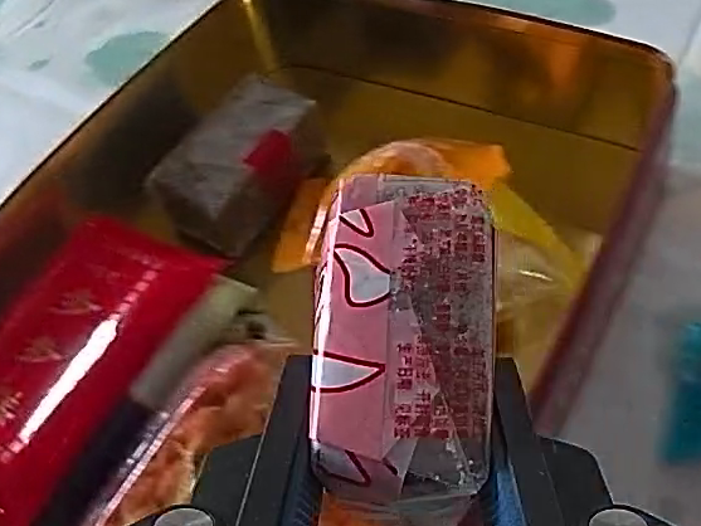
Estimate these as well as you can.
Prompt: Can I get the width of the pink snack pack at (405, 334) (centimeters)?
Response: Approximately 2.5 centimeters.

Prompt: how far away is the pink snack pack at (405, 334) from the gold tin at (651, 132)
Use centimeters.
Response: Approximately 13.3 centimeters.

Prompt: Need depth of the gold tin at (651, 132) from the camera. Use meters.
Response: Approximately 0.211 meters.

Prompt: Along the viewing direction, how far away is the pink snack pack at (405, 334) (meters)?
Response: Approximately 0.104 meters.

